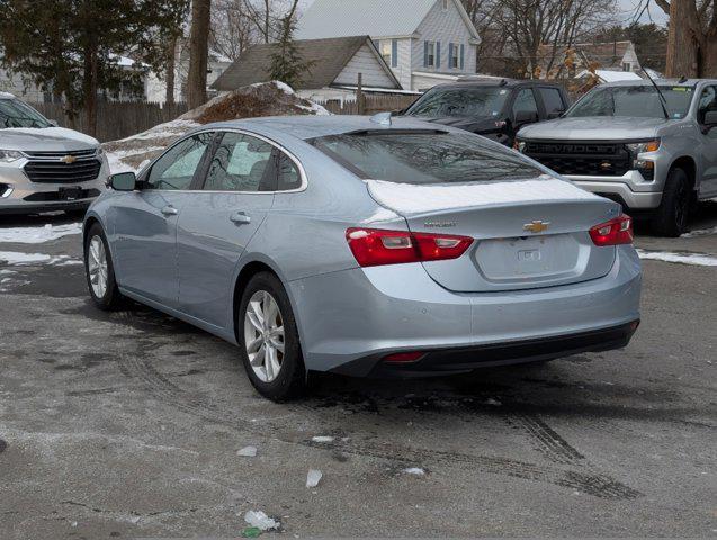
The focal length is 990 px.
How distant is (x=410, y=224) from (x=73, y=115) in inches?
1053

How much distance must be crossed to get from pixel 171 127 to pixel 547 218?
18.0m

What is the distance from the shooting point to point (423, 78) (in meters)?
54.5

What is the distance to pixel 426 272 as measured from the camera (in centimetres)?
457

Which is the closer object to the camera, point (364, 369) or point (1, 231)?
point (364, 369)

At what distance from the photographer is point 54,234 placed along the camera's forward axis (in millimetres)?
12344

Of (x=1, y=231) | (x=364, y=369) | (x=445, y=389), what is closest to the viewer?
(x=364, y=369)

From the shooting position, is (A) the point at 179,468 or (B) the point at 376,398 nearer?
(A) the point at 179,468

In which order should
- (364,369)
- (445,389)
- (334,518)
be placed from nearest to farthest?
1. (334,518)
2. (364,369)
3. (445,389)

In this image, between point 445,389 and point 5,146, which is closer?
point 445,389

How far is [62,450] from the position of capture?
4605 mm

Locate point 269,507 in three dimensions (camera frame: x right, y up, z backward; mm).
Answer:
(-356, -953, -3947)

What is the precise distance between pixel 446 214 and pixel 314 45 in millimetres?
49984

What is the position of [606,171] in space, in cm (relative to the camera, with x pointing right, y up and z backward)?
(291, 116, -1157)

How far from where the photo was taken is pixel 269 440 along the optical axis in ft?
15.5

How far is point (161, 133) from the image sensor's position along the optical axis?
2161cm

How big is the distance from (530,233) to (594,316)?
56 cm

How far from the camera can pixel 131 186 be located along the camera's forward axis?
6.91m

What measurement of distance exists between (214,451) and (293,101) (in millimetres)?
17839

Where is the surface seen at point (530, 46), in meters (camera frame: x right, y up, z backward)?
(11.09, 14.39, -63.50)

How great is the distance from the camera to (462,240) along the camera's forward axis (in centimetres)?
462

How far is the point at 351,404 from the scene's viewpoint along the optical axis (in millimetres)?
5324

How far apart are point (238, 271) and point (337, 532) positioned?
6.90 feet
